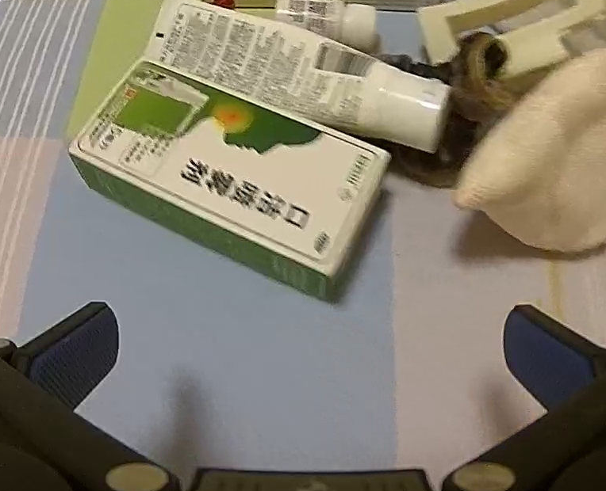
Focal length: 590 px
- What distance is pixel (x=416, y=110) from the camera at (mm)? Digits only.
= 217
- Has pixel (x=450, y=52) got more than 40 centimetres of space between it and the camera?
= no
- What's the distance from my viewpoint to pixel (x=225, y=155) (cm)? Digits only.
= 21.9
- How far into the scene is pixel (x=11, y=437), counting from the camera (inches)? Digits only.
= 3.0
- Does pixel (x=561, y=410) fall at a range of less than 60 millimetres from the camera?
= no
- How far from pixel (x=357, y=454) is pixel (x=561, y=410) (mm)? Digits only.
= 142
